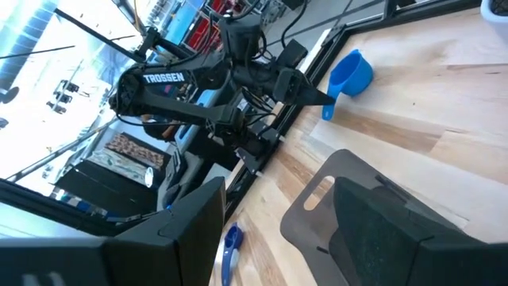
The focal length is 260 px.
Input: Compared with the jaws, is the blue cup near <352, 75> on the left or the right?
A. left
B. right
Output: B
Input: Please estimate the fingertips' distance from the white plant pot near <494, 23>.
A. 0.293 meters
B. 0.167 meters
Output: A
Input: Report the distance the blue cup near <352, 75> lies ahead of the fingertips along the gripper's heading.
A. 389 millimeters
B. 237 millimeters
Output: A
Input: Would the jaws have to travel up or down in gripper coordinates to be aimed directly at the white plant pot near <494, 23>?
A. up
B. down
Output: A
